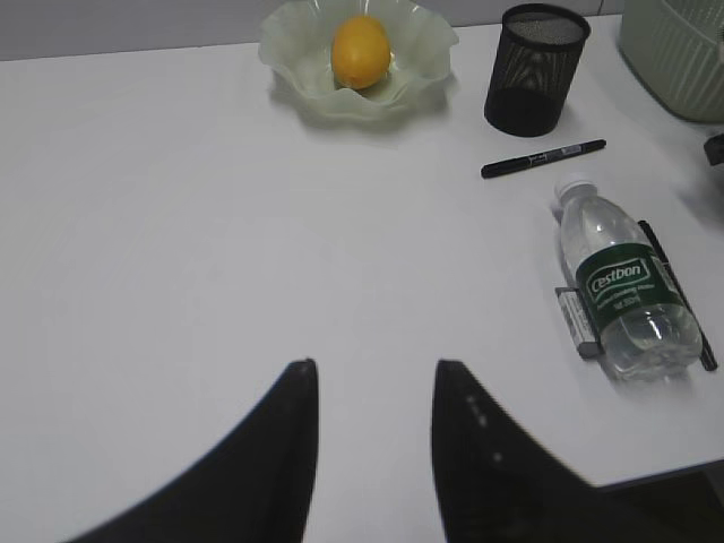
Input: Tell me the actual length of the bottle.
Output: 16.1 centimeters
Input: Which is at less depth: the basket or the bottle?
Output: the bottle
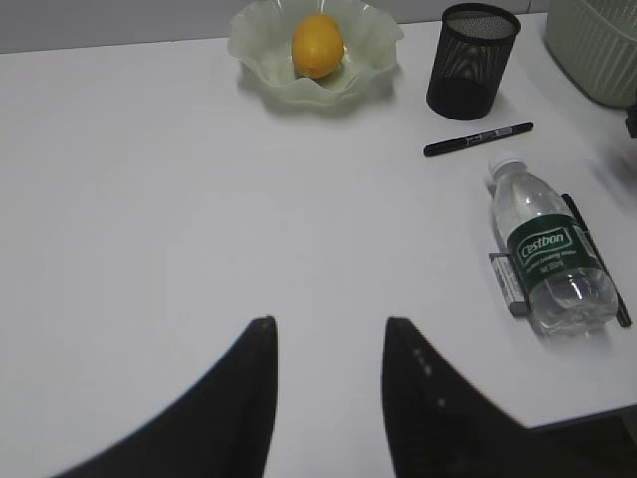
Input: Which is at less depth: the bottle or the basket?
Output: the bottle
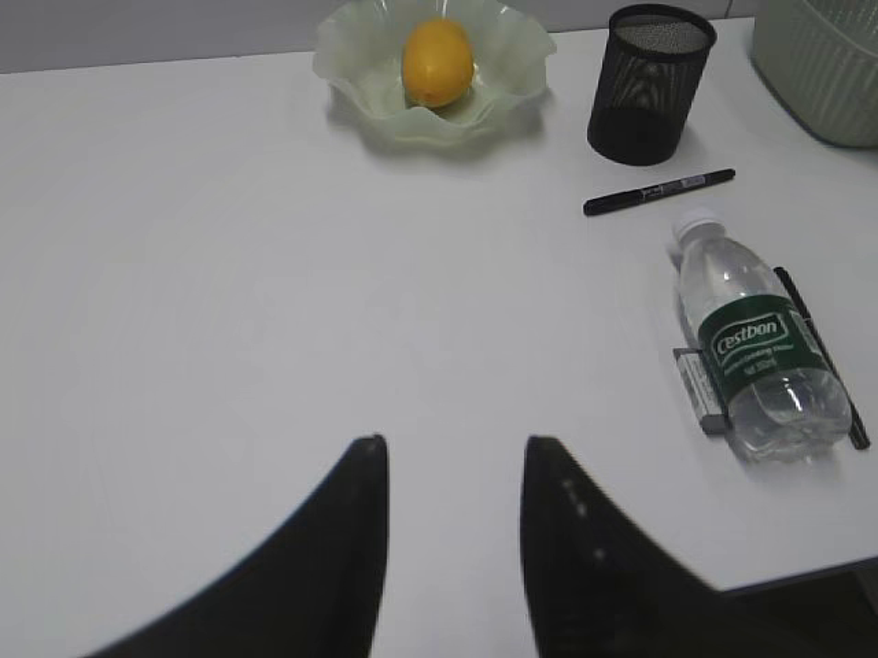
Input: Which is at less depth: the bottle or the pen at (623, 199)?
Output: the bottle
